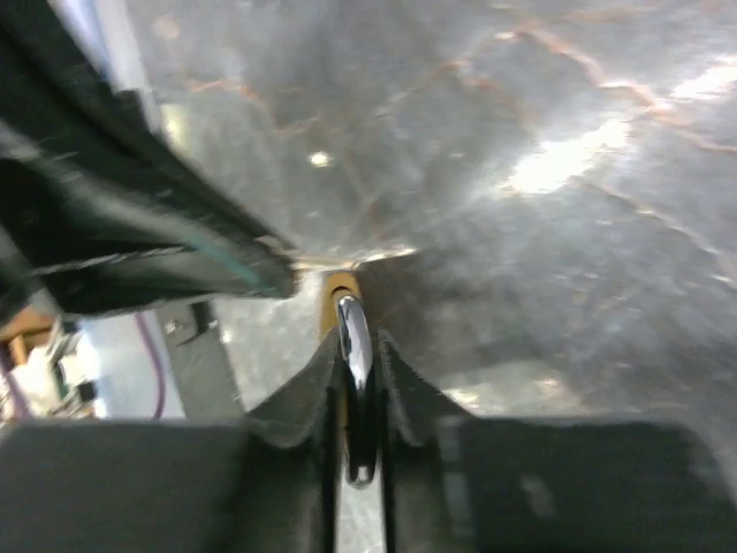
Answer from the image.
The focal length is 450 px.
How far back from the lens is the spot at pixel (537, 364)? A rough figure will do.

0.14 metres or so.

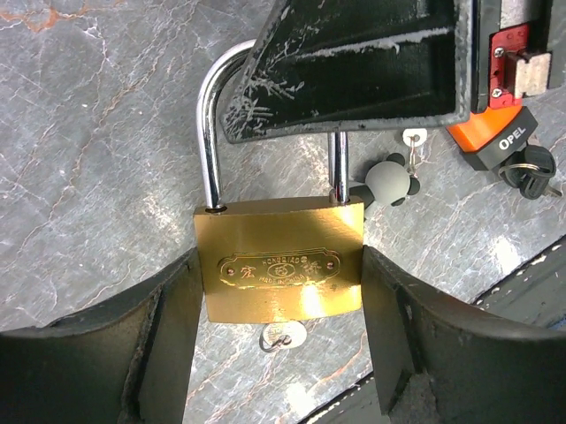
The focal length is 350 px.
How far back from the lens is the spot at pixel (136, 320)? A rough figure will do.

0.08 metres or so.

